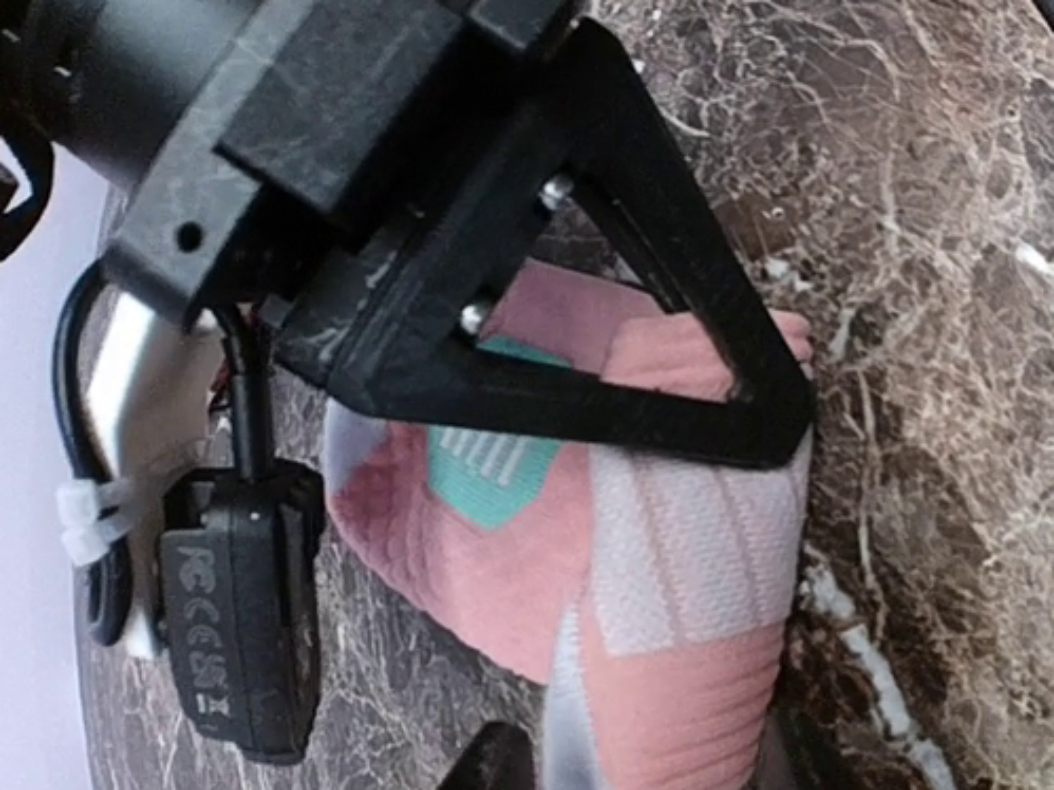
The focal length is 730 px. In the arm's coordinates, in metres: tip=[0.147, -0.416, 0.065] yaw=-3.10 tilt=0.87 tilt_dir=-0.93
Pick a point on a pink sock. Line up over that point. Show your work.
Pink sock: pixel (622, 577)
Going straight down, the gripper lands at: (746, 706)
Error right in the picture ≈ -0.016 m
Error up in the picture ≈ 0.024 m
Picture right, in the arm's axes = (cos(yaw), sin(yaw)) = (cos(-3.10), sin(-3.10)) = (-0.999, -0.042)
Picture up, in the arm's axes = (-sin(yaw), cos(yaw)) = (0.042, -0.999)
Move = error right × picture right + error up × picture up = -0.016 × (-0.999, -0.042) + 0.024 × (0.042, -0.999) = (0.017, -0.023) m
Goal = tip + move = (0.147, -0.416) + (0.017, -0.023) = (0.164, -0.439) m
Length of the move = √(0.017² + (-0.023)²) = 0.029 m
Lined up before moving (within 0.02 m)? 0.029 ≥ 0.02, so no
